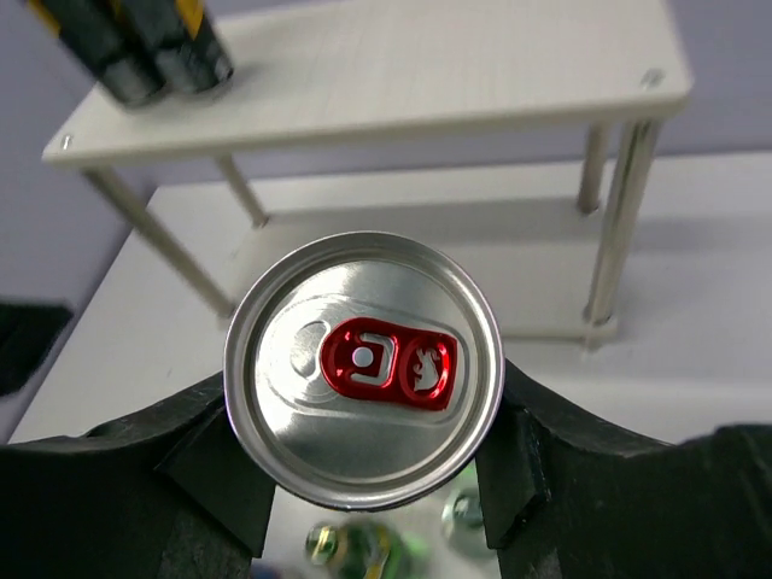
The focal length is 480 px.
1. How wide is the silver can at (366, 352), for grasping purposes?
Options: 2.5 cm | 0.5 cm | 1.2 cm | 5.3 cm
5.3 cm
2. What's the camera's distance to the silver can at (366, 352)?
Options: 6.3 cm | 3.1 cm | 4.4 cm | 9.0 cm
9.0 cm
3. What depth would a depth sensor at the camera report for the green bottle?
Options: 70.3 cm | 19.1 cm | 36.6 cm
36.6 cm
